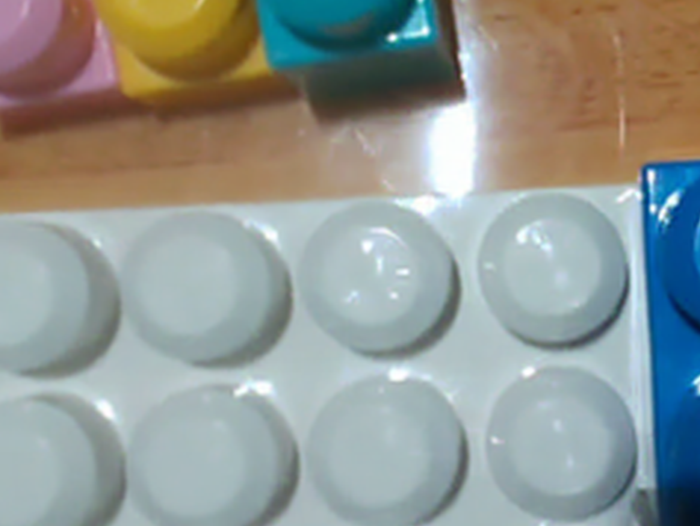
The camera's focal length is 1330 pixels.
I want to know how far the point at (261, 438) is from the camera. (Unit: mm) 246 mm.
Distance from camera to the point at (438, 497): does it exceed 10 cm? Yes.
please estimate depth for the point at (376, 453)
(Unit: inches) 9.4 in.
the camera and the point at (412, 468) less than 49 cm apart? Yes.
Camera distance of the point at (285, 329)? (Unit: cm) 25.3 cm.
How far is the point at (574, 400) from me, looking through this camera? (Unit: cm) 23.3 cm.
